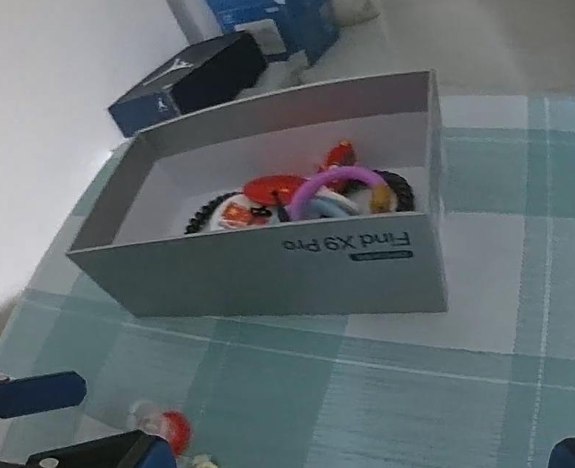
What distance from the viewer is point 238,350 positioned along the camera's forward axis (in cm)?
21.3

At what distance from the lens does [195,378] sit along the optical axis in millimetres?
213

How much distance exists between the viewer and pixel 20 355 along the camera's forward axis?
0.287 metres

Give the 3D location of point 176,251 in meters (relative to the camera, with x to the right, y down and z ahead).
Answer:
(-0.048, 0.006, 0.190)

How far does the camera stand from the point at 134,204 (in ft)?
0.878

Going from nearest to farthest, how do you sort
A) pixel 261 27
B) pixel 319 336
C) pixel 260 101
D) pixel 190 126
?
pixel 319 336, pixel 260 101, pixel 190 126, pixel 261 27

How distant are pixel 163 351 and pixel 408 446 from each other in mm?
141

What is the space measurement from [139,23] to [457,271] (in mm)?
1246

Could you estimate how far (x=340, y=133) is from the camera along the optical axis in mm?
242

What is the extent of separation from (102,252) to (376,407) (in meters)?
0.145

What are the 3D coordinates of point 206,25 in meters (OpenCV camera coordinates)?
(-0.286, -0.694, 1.366)

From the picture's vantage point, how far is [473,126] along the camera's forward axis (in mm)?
253

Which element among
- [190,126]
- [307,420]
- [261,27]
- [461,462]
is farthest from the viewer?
[261,27]

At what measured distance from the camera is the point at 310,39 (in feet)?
4.401

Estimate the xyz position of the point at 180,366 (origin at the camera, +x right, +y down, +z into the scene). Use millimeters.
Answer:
(-57, 66, 222)

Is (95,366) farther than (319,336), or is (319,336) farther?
(95,366)

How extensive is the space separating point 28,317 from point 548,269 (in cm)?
35.3

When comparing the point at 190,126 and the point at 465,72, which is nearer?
the point at 190,126

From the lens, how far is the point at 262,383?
0.644 ft

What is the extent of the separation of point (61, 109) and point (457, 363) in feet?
3.664

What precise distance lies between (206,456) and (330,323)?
8.3 centimetres

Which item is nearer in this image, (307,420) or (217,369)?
(307,420)

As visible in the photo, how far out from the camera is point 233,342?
0.713ft
